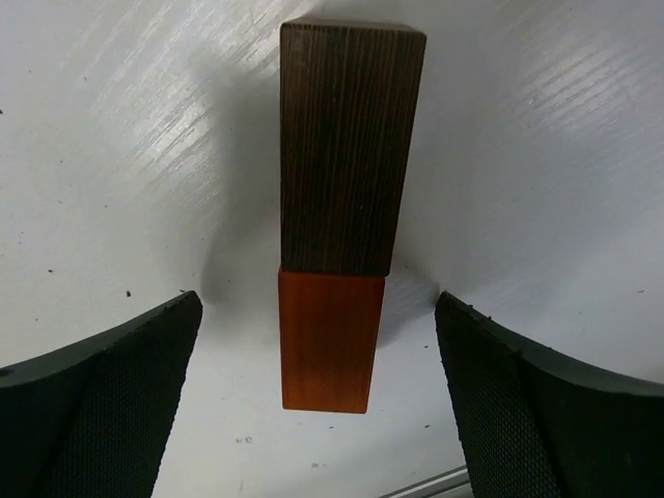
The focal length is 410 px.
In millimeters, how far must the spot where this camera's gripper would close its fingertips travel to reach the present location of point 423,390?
70

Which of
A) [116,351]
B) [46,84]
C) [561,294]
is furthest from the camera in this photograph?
[561,294]

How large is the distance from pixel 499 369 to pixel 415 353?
77 millimetres

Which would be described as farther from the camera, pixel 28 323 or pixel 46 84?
pixel 28 323

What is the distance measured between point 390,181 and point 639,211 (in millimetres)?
90

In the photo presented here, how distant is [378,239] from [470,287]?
0.060 m

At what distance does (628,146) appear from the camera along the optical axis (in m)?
0.118

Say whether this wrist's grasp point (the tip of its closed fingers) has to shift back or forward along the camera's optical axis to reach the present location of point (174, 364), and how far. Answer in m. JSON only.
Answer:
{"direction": "back", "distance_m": 0.023}

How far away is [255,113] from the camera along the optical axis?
11.8cm

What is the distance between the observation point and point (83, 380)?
0.081m

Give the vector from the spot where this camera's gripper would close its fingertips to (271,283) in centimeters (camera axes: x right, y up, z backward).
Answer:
(-1.6, 0.5, 0.0)

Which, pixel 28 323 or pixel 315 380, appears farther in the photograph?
pixel 28 323

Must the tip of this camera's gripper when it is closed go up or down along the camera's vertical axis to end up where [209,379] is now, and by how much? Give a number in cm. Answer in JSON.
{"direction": "down", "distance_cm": 3.9}

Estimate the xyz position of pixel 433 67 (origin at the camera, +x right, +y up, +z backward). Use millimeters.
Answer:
(27, 50, -109)

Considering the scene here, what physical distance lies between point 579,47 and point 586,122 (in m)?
0.021

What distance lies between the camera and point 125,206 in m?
0.135

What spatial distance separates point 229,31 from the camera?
0.106 m

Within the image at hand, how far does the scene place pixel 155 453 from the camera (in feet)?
0.369

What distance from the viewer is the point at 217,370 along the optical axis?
0.577 feet

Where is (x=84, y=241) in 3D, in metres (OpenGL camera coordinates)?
(-0.088, 0.004, -0.143)

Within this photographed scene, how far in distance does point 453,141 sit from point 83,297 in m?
0.147

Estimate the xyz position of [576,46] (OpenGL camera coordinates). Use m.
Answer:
(0.064, 0.054, -0.105)

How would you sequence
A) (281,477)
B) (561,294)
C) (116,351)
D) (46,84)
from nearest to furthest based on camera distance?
(116,351) < (46,84) < (561,294) < (281,477)

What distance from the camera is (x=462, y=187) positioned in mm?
127

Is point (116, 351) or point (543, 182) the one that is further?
point (543, 182)

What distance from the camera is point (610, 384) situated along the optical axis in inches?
2.64

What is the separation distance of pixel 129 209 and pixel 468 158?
4.36 inches
